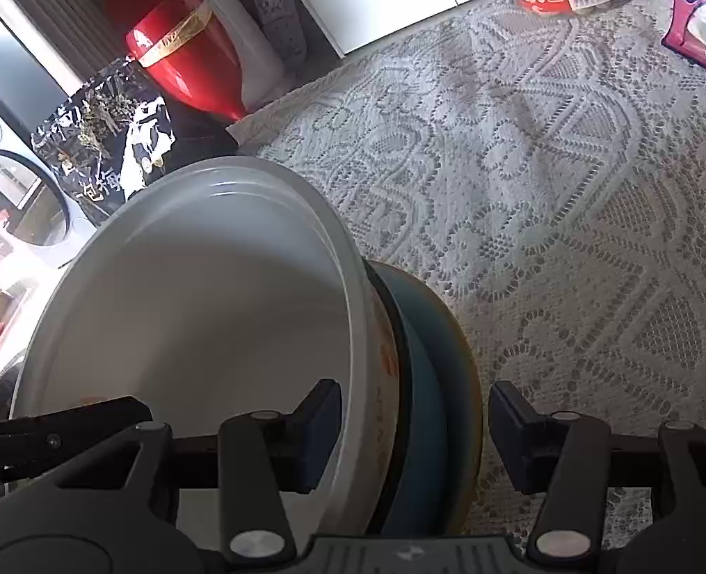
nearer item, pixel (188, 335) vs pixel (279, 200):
pixel (279, 200)
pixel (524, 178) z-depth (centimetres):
27
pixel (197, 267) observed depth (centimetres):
16
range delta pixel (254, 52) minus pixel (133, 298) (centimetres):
148
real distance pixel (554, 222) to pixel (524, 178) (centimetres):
4
